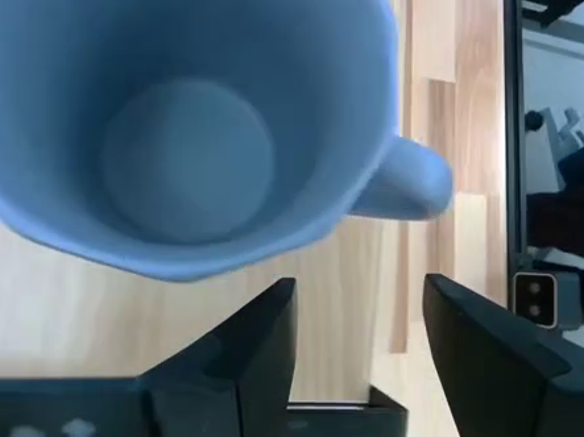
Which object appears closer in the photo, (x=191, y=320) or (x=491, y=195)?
(x=191, y=320)

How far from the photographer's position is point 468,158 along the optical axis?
0.37m

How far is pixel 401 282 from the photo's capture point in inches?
13.67

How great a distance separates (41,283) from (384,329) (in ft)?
0.83

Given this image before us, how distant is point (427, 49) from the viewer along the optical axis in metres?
0.38

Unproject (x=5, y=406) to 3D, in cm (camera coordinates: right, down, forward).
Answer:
(-2.4, 1.6, 3.7)

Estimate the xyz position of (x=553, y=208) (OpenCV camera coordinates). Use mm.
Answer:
(569, -21, 891)

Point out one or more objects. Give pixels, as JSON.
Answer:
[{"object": "blue-grey mug", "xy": [158, 125]}]

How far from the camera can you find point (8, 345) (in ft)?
0.51

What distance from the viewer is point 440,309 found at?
0.295 ft

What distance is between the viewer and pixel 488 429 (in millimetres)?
71

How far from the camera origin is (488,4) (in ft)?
1.31

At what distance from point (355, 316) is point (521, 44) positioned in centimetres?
36.3

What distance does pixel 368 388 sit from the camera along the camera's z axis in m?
0.18

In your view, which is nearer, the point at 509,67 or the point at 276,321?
the point at 276,321

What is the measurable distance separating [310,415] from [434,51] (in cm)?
34.2

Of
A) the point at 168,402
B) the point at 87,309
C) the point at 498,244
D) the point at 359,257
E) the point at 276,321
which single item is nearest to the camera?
the point at 168,402

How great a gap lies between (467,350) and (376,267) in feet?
0.36
